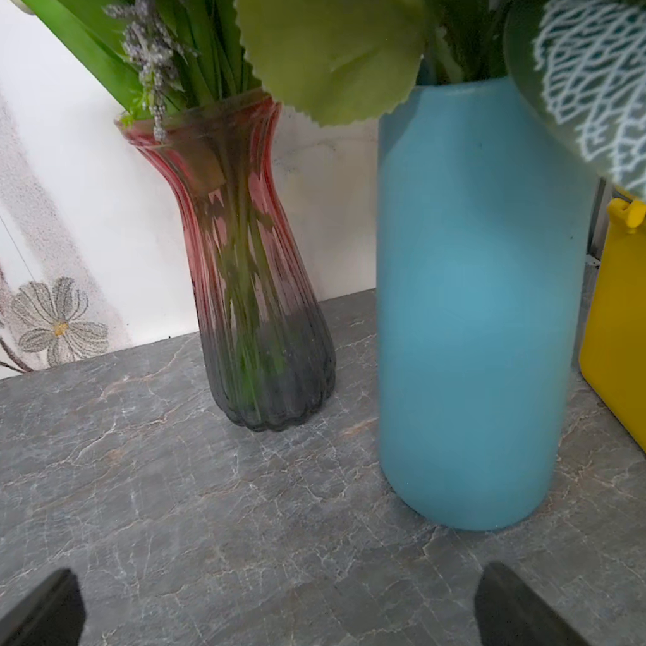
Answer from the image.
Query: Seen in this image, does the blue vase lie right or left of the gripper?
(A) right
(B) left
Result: A
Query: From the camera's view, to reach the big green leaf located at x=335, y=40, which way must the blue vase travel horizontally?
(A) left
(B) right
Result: A
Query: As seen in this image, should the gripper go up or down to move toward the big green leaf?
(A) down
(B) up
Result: B
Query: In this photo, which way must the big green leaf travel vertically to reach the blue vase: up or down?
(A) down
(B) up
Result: A
